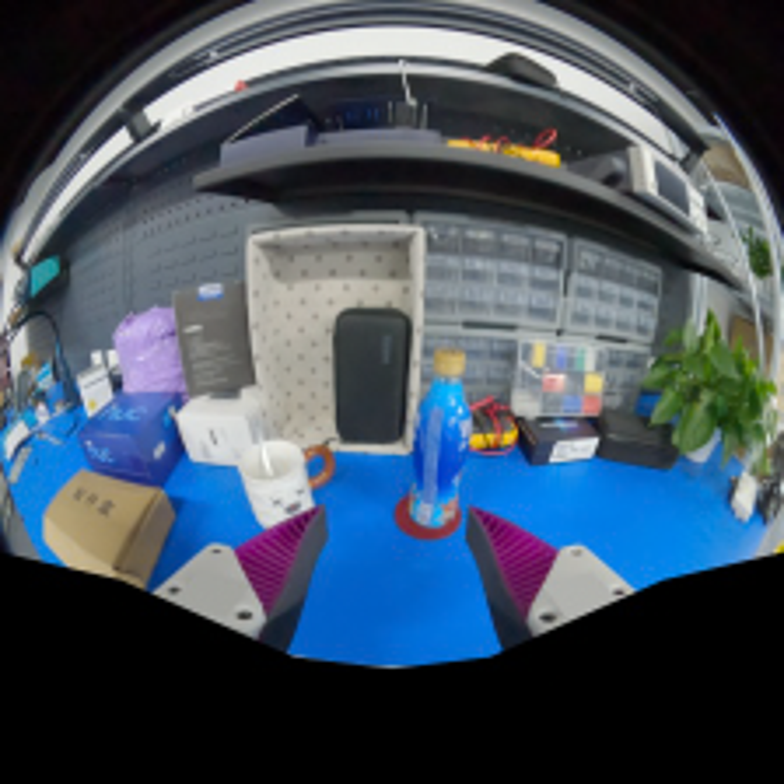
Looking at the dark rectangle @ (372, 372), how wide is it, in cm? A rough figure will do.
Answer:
14 centimeters.
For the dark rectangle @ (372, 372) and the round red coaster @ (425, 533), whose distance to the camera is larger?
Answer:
The dark rectangle.
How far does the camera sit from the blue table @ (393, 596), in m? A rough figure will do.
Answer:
0.35 meters.
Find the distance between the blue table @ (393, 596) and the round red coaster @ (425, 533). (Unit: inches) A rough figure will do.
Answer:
5 inches.
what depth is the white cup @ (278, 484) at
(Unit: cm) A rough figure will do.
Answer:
39 centimeters.
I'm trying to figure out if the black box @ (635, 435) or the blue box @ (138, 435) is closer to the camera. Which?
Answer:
The blue box.
